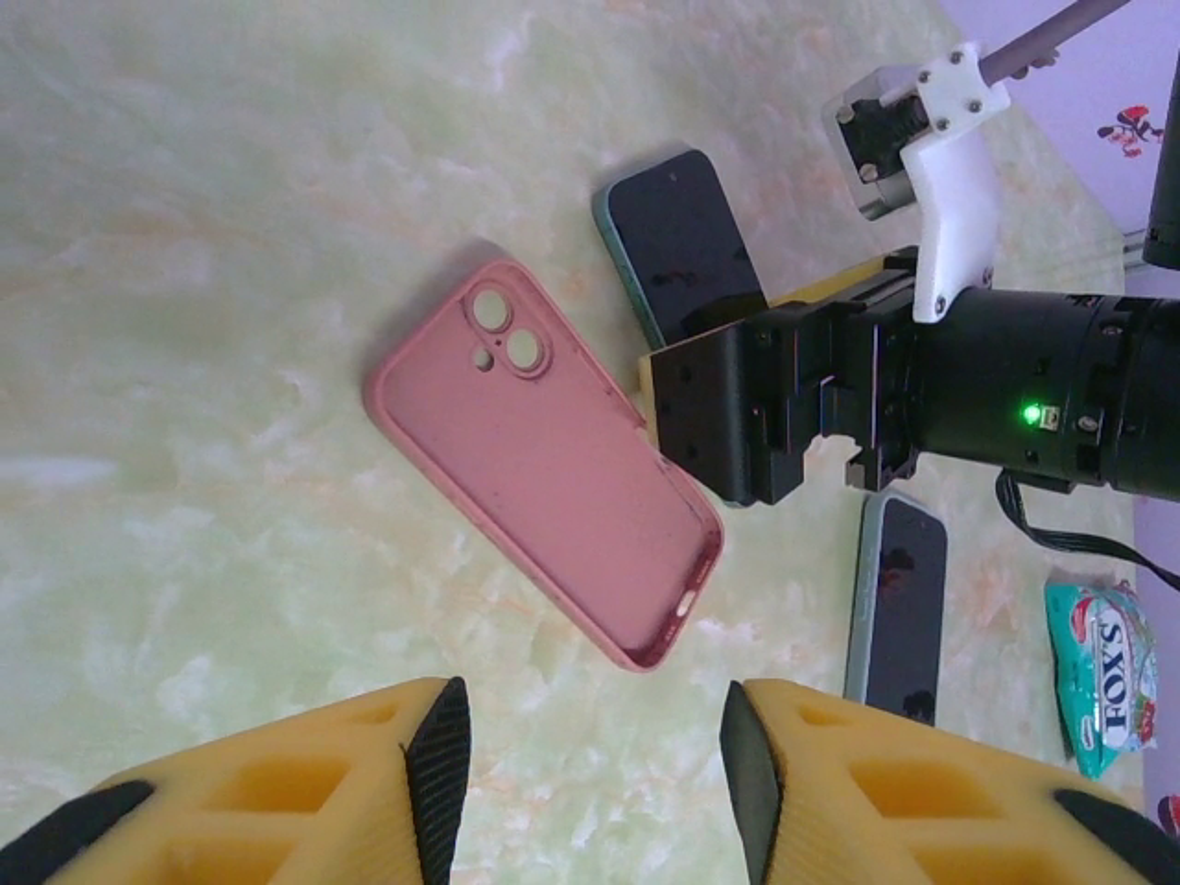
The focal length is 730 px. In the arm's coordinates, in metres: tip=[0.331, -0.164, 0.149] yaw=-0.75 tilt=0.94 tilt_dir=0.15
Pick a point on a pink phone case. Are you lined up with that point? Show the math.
Pink phone case: at (544, 461)
Going straight down, the gripper lands at: (282, 615)
Error right in the image ≈ 0.084 m
Error up in the image ≈ 0.051 m
Image right, in the arm's axes = (cos(yaw), sin(yaw)) = (cos(-0.75), sin(-0.75)) = (0.732, -0.682)
Image up, in the arm's axes = (-sin(yaw), cos(yaw)) = (0.682, 0.732)
Move = error right × image right + error up × image up = 0.084 × (0.732, -0.682) + 0.051 × (0.682, 0.732) = (0.096, -0.020) m
New position = tip + move = (0.331, -0.164) + (0.096, -0.020) = (0.427, -0.184) m
Distance to move = √(0.096² + (-0.020)²) = 0.098 m
Lined up (within 0.02 m)? 0.098 ≥ 0.02, so no
